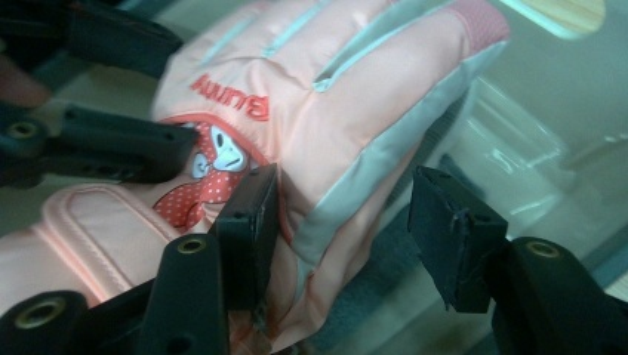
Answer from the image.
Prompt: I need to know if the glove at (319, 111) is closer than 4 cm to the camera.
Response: no

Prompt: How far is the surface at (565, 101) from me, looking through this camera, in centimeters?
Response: around 15.0 cm

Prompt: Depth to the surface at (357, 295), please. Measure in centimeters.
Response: around 16.5 cm

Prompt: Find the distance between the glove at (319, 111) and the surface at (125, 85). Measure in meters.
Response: around 0.138 m

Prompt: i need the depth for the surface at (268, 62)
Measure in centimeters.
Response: around 9.0 cm

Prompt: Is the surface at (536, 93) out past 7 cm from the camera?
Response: yes

